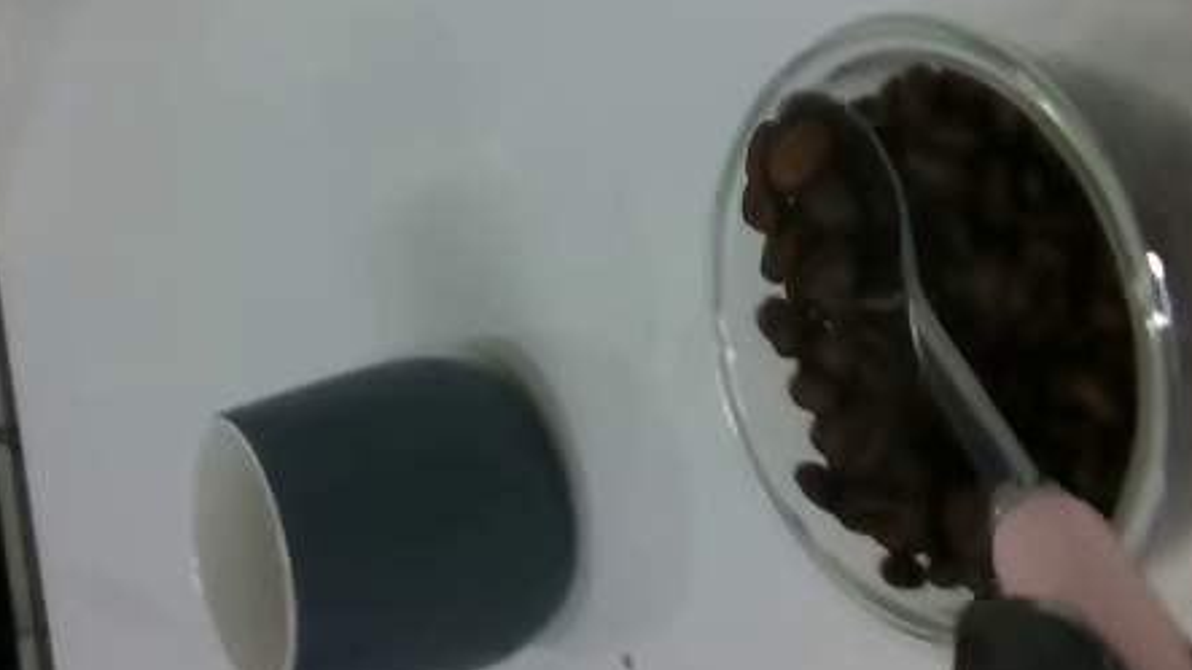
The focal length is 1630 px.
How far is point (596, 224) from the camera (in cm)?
42.9
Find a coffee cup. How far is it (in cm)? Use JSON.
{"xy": [986, 324], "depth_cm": 22.9}
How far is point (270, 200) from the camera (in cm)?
61.6
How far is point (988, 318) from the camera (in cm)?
22.8
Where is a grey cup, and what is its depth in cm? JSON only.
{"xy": [394, 526], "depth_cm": 42.8}
